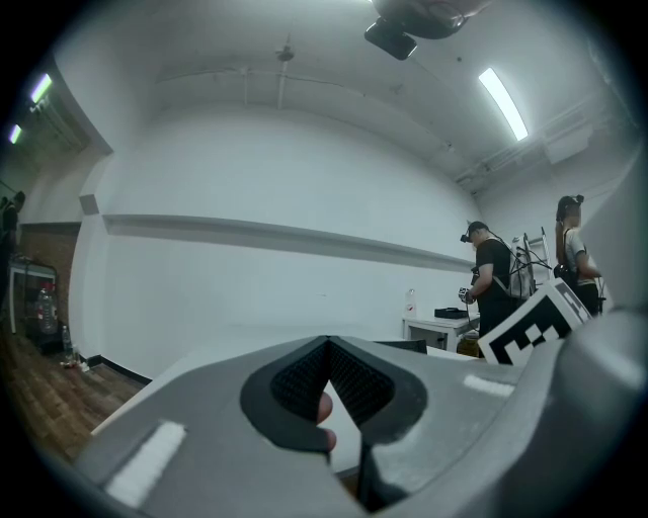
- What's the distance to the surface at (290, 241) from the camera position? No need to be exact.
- 113 centimeters
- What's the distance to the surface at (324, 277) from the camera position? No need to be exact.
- 117 centimeters
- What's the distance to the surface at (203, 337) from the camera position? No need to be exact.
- 82 centimeters
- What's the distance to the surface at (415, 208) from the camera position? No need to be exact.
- 152 centimeters
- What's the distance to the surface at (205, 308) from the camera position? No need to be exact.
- 87 centimeters
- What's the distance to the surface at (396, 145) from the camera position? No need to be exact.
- 169 centimeters
